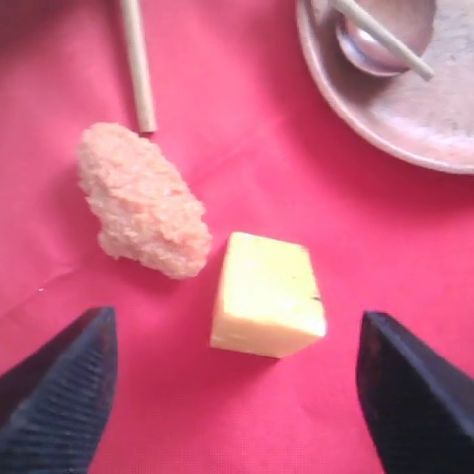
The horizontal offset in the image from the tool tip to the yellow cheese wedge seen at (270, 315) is 0.8 centimeters right.
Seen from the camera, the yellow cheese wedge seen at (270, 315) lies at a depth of 15.3 centimeters.
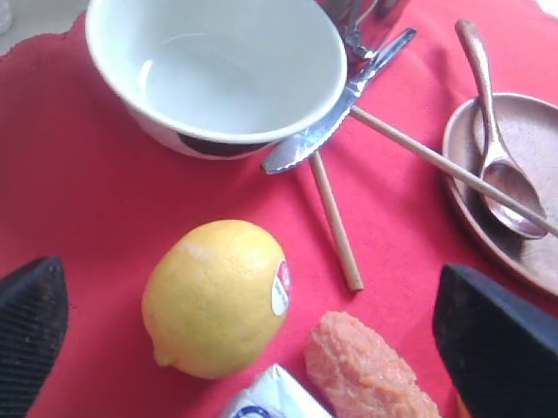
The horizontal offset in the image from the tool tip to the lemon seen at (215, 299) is 1.5 centimeters left.
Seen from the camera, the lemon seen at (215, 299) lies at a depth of 16.0 centimeters.
